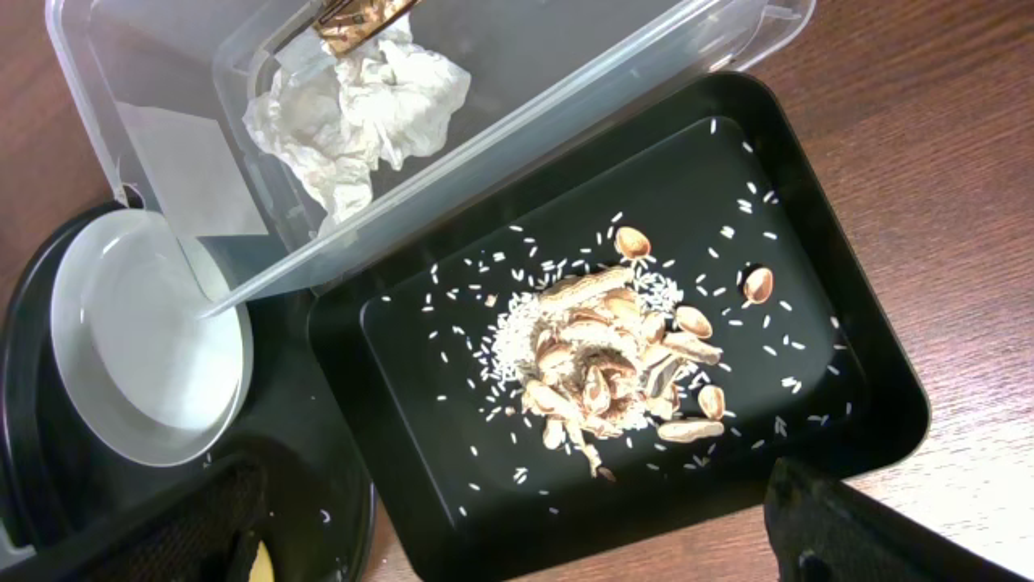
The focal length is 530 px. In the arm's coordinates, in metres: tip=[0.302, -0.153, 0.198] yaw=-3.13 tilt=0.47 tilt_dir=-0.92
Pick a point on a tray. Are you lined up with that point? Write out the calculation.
Tray: pixel (705, 152)
Where the gripper would land: (620, 333)
Gap right in the picture: about 0.041 m
Gap up in the picture: about 0.096 m
Picture right, in the arm's axes = (cos(yaw), sin(yaw)) = (cos(-3.13), sin(-3.13)) = (-1.000, -0.012)
Picture up, in the arm's axes = (-sin(yaw), cos(yaw)) = (0.012, -1.000)
Move = gap right * picture right + gap up * picture up = 0.041 * (-1.000, -0.012) + 0.096 * (0.012, -1.000) = (-0.040, -0.096) m
Target = tip + move = (0.302, -0.153) + (-0.040, -0.096) = (0.262, -0.249) m
Length of the move = sqrt((-0.040)^2 + (-0.096)^2) = 0.104 m
Lined up (within 0.02 m)? 0.104 >= 0.02, so no
